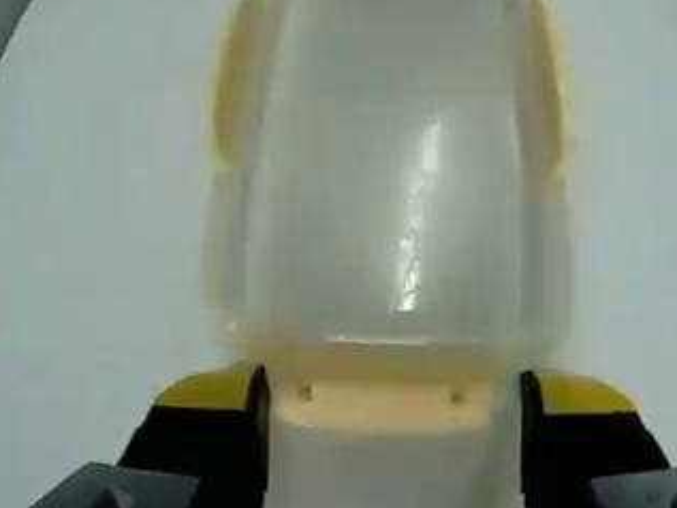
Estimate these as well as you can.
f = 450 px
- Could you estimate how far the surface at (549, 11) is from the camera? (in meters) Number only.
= 0.148
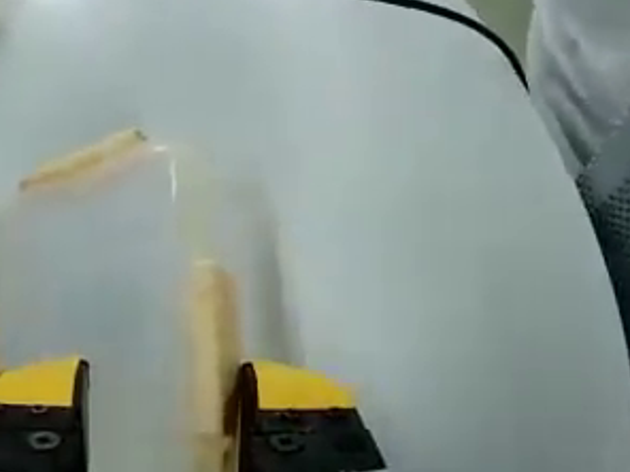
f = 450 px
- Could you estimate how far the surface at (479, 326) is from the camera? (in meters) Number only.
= 0.167
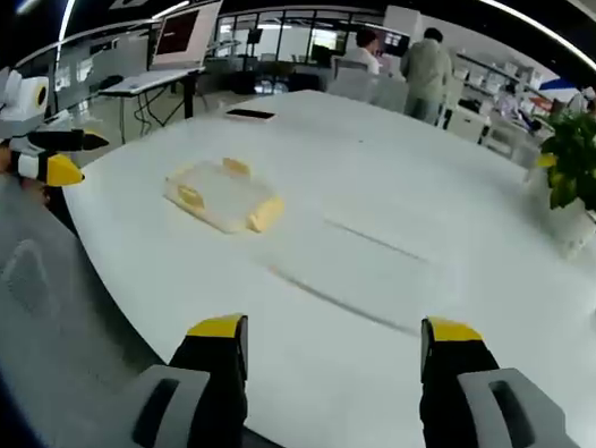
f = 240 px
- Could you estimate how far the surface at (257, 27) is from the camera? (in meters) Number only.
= 3.771
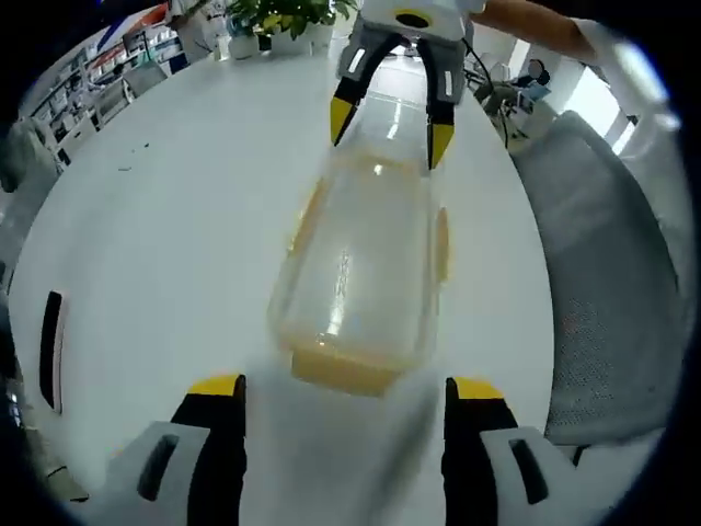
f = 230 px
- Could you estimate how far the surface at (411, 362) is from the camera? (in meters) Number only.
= 0.138
